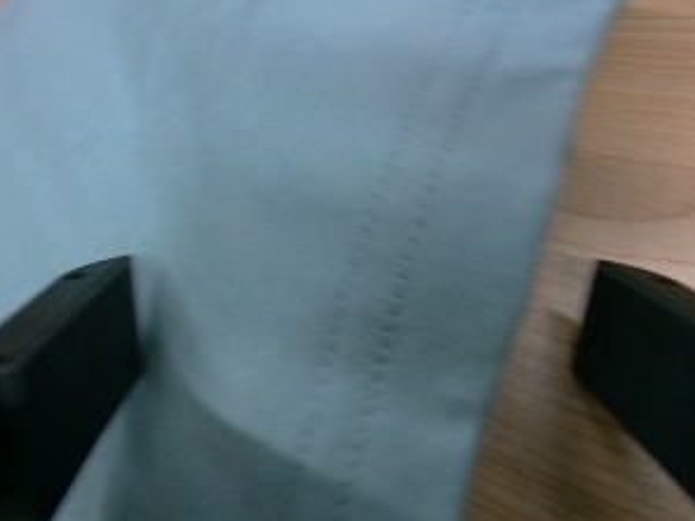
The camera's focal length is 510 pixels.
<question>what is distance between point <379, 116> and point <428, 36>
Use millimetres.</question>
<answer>About 17 millimeters.</answer>
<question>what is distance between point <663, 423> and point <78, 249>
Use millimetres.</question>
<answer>About 104 millimeters.</answer>
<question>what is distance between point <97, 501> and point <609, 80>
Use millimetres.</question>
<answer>About 142 millimeters.</answer>
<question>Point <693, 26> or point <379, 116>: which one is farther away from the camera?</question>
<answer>I think point <693, 26>.</answer>
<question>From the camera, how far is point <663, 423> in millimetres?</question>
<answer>The depth is 73 millimeters.</answer>
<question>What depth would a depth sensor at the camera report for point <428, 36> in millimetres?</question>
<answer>Estimated at 81 millimeters.</answer>
